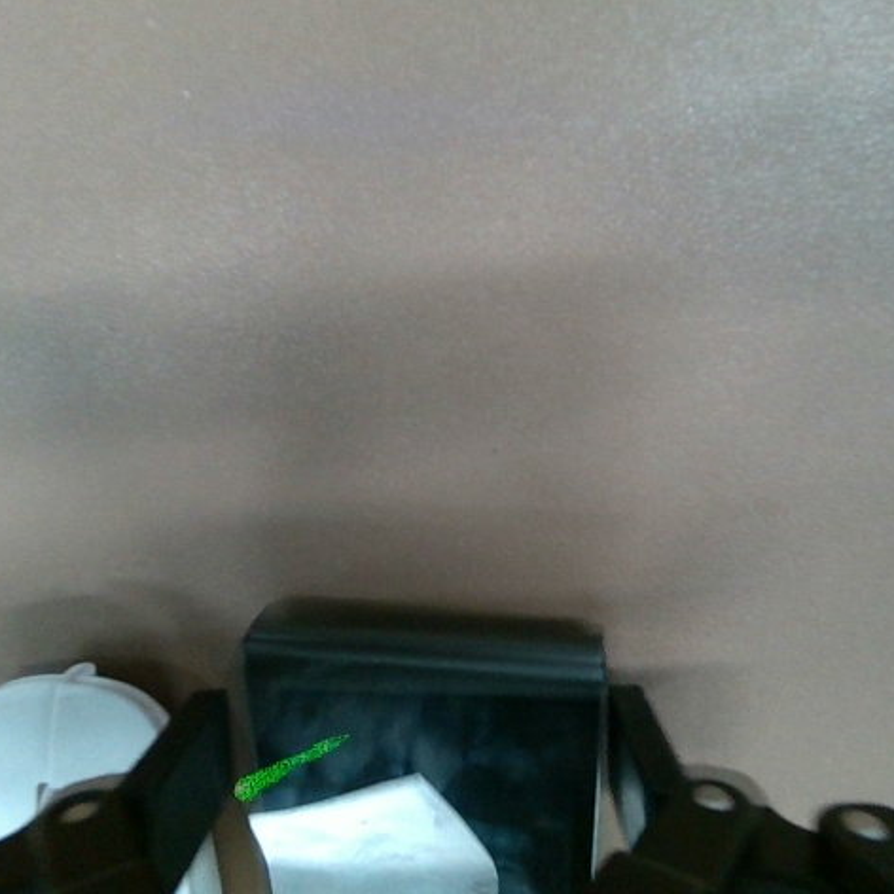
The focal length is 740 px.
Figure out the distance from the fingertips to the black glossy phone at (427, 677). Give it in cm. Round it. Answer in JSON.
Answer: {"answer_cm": 3}
